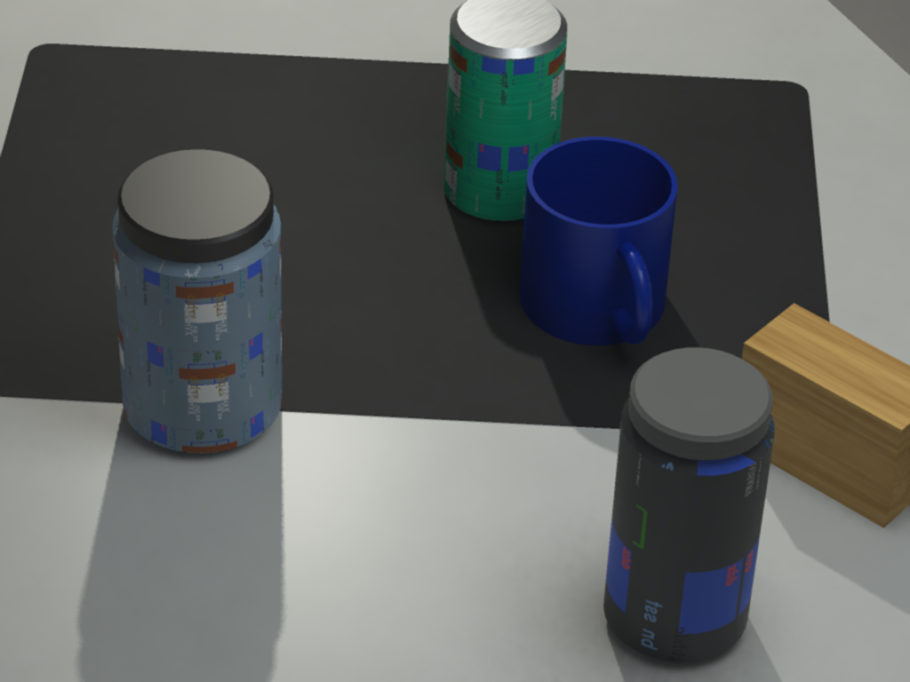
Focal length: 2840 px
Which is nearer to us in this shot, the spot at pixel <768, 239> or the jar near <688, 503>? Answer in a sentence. The jar near <688, 503> is closest.
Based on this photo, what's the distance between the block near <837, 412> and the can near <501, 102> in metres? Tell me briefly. Roughly 0.28 m in a straight line.
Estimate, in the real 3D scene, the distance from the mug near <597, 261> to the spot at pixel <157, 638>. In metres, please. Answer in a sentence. It's about 0.32 m.
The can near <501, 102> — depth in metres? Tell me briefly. 1.58 m or so.
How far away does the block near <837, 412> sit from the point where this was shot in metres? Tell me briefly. Estimated at 1.44 m.
